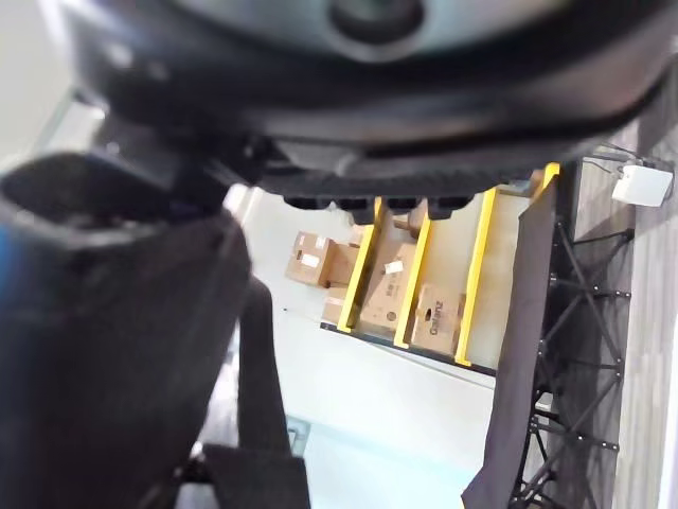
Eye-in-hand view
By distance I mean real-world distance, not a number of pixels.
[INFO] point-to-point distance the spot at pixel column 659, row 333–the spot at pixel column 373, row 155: 1.660 m
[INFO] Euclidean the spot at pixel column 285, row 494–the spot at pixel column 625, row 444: 1.738 m
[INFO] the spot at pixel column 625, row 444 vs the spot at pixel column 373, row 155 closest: The spot at pixel column 373, row 155
